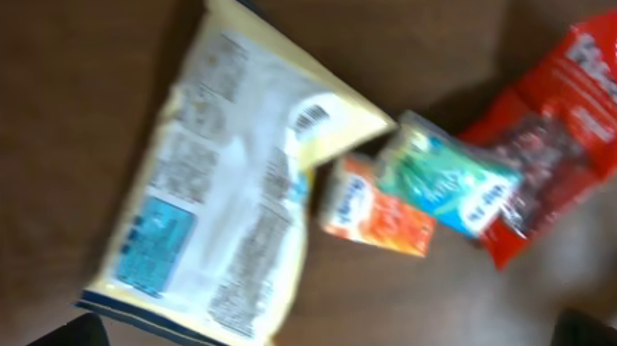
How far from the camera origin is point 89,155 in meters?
0.299

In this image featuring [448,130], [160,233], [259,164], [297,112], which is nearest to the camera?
[297,112]

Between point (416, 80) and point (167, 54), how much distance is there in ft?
0.542

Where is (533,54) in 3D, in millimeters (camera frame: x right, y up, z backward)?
(159, 84, -310)

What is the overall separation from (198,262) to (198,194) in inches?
1.71

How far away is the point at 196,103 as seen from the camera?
272 mm

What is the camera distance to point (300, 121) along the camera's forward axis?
248 millimetres

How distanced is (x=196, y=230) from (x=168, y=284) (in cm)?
4.0

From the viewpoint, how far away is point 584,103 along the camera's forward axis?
0.278m

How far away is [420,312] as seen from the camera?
341 millimetres

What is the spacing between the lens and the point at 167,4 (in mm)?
285

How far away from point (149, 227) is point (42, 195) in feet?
0.251

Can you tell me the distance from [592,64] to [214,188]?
0.251 m

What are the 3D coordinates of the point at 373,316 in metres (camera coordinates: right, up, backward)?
(0.050, -0.109, -0.339)

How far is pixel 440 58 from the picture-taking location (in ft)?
1.001

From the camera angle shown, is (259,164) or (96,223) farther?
(96,223)

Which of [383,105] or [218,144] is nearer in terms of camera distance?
[218,144]

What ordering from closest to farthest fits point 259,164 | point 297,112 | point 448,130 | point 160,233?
1. point 297,112
2. point 259,164
3. point 160,233
4. point 448,130

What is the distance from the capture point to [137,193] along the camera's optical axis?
289 millimetres

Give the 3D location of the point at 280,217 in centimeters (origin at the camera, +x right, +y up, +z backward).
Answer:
(-1.6, -2.7, -27.2)

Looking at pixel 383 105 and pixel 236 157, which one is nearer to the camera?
pixel 236 157

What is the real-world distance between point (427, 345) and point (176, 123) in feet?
0.819

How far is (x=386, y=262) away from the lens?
0.331m
